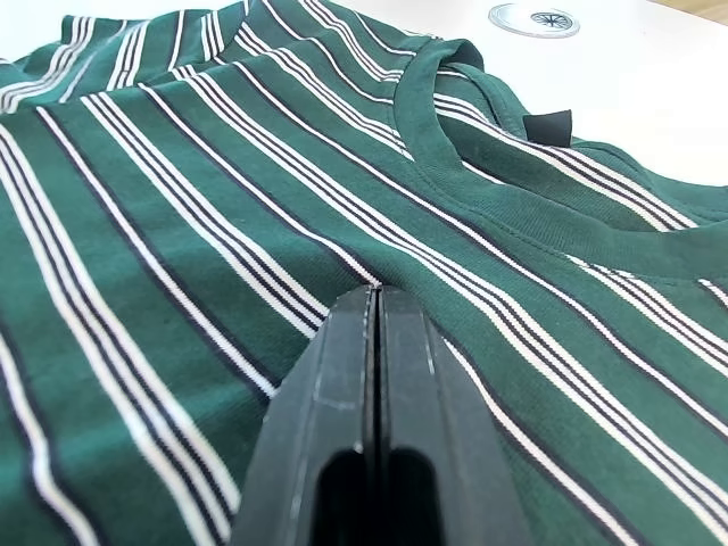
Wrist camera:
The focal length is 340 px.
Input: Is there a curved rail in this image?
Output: No
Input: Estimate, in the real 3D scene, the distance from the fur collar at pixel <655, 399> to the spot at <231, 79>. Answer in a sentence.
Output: The camera can't see the fur collar from here.
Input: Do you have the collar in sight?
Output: Yes
